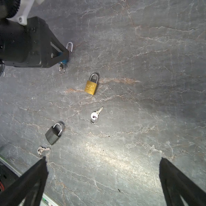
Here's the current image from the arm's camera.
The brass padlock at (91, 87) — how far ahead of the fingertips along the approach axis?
About 17.2 centimeters.
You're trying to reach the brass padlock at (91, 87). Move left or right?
Hmm, left.
